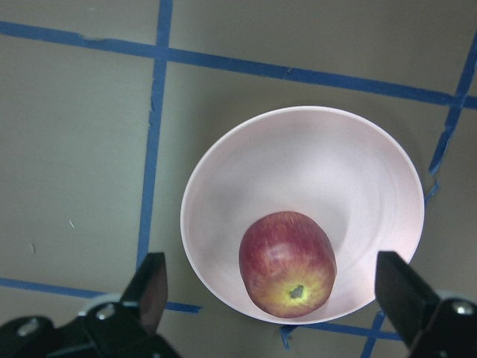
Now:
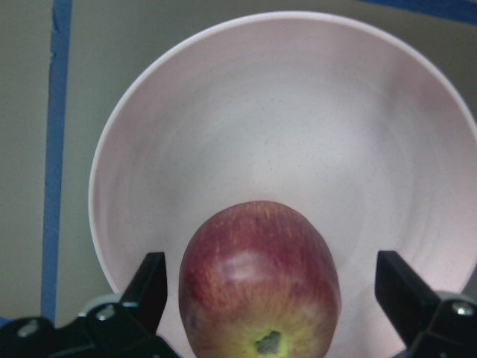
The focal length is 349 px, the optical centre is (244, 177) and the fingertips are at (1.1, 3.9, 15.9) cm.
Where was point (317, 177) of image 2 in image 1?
[320, 194]
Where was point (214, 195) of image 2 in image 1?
[254, 208]
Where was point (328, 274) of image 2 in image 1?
[329, 253]
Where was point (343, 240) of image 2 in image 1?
[337, 232]
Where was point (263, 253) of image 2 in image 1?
[293, 243]
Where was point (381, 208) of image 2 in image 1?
[361, 212]
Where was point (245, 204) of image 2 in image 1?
[276, 214]
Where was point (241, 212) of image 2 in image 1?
[276, 220]
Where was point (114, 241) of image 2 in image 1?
[193, 239]
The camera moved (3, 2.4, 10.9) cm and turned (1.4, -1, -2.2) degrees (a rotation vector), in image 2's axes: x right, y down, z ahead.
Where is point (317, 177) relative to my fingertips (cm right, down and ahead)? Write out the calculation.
In image 1: (320, 194)
Lens distortion: small
With the camera's turn undone = (320, 194) rotated by (-1.4, 1, 2.2) degrees = (326, 206)
Parallax in y = 206 - 177 = 29 px
Pixels from centre = 206 - 177 = 29 px
Depth = (focal length * move down - pixels from centre * move ahead) / parallax = (349 * 2.4 - 29 * 10.9) / 29 = (837.6 - 316.1) / 29 = 521.5 / 29 = 18.0 cm
Right of the camera = (x - centre x) * depth / focal length = (317 - 244) * 18.0 / 349 = 3.8 cm
Down from the camera = (y - centre y) * depth / focal length = (177 - 177) * 18.0 / 349 = 0.0 cm
From the fingertips = (right, down, depth) - fingertips = (3.8, 0.0, 18.0) - (1.1, 3.9, 15.9) = (2.7, -3.9, 2.1) cm
Between the fingers? no
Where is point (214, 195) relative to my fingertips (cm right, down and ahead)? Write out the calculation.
In image 1: (254, 208)
Lens distortion: small
With the camera's turn undone = (254, 208) rotated by (-1.4, 1, 2.2) degrees = (259, 217)
Parallax in x = 259 - 214 = 45 px
Pixels from centre = 259 - 244 = 15 px
Depth = (focal length * move right - pixels from centre * move ahead) / parallax = (349 * 3 - 15 * 10.9) / 45 = (1047 - 163.5) / 45 = 883.5 / 45 = 19.6 cm
Right of the camera = (x - centre x) * depth / focal length = (214 - 244) * 19.6 / 349 = -1.7 cm
Down from the camera = (y - centre y) * depth / focal length = (195 - 177) * 19.6 / 349 = 1.0 cm
From the fingertips = (right, down, depth) - fingertips = (-1.7, 1.0, 19.6) - (1.1, 3.9, 15.9) = (-2.8, -2.9, 3.7) cm
Between the fingers? no
